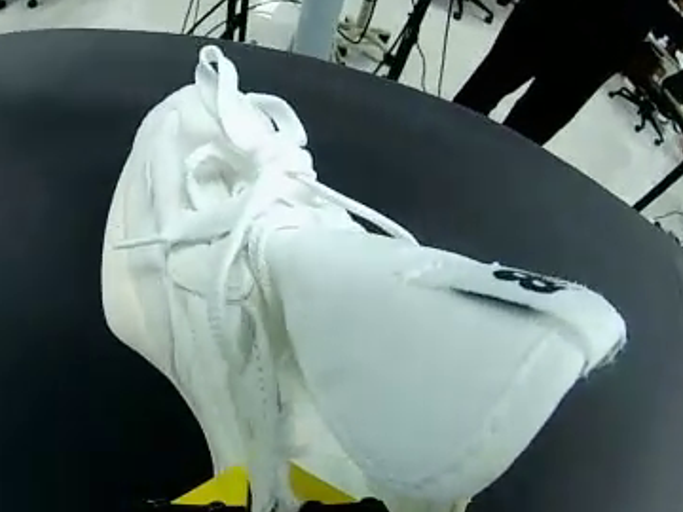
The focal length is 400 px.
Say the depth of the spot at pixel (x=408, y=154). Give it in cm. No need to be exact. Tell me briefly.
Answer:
Close to 39 centimeters.
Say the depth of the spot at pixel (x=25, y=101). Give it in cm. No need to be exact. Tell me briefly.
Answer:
Close to 32 centimeters.
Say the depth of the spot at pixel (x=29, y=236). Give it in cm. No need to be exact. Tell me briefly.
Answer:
Close to 25 centimeters.
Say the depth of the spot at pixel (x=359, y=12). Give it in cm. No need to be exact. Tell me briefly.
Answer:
Close to 186 centimeters.
